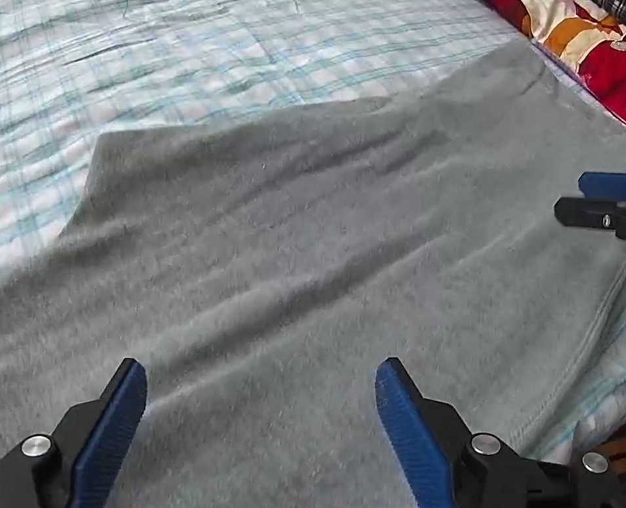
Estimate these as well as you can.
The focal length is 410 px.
<question>In this picture, how far from the camera is the point at column 577, row 167? In centimetres, please. Round it.</question>
<answer>Around 32 cm.</answer>
<question>Would you say the point at column 315, row 130 is behind the point at column 144, row 246, depth-wise, from the camera's view? Return a boolean.</question>
<answer>True</answer>
<question>Give the depth of the point at column 543, row 110 relative to the camera. In centimetres, please. Round it.</question>
<answer>35 cm or so.</answer>
<question>Need to know the nearer one: the point at column 144, row 138 or the point at column 33, row 274.</question>
<answer>The point at column 33, row 274, it seems.</answer>
<question>Distance, the point at column 150, row 377 to the point at column 577, row 167? In centimetres, please. Round it.</question>
<answer>Around 39 cm.</answer>
